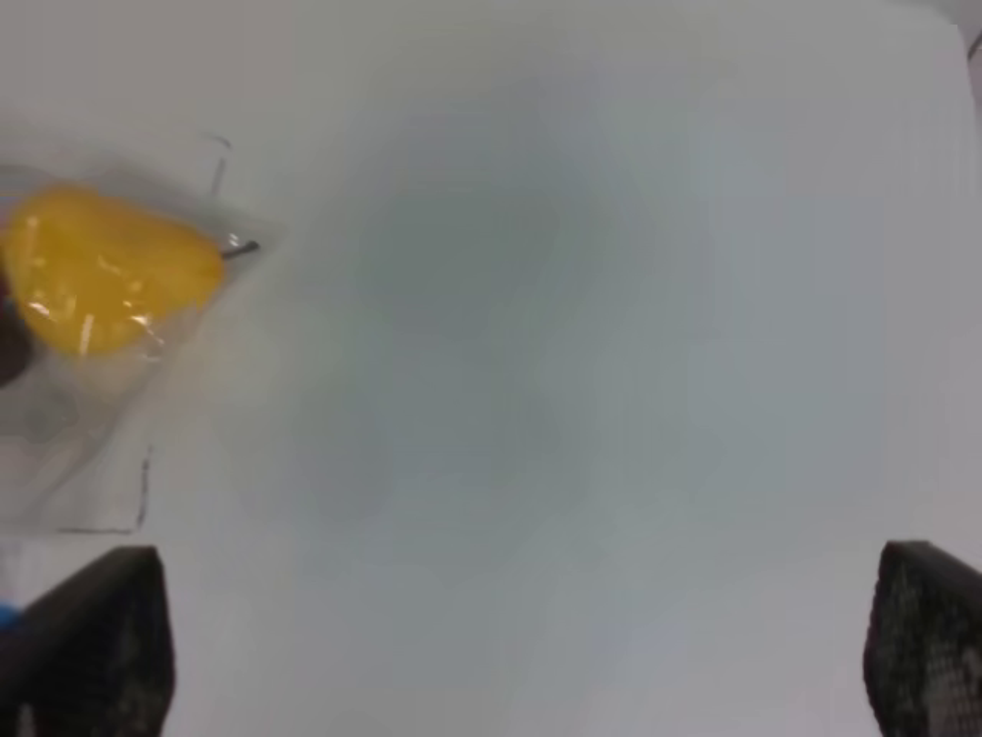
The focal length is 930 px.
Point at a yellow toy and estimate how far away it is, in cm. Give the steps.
Pixel: (100, 284)
Edges: (73, 356), (131, 205)
Span in pixels = sqrt((131 - 73)^2 + (356 - 205)^2) = 162 px
True span: about 7.5 cm
Depth = focal length * true span / span in pixels = 930 * 7.5 / 162 = 43.1 cm
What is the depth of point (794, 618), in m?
0.415
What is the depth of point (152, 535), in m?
0.419
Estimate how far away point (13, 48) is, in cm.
53.6
